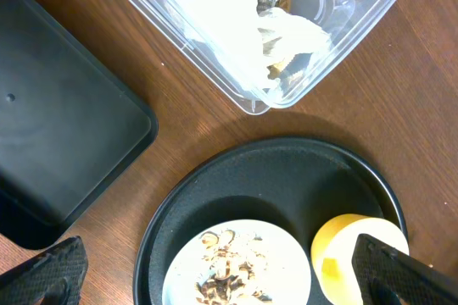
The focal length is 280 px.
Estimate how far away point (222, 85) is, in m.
0.32
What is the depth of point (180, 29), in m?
0.30
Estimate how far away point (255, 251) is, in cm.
34.0
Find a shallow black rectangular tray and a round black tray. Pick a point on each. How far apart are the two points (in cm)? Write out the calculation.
Shallow black rectangular tray: at (54, 127), depth: about 29.2 cm
Round black tray: at (290, 182), depth: about 34.8 cm
Difference across the image: about 27.3 cm
Depth difference = 34.8 - 29.2 = 5.6 cm
Total distance = sqrt(difference across the image^2 + depth difference^2) = sqrt(27.3^2 + 5.6^2) = 27.9 cm
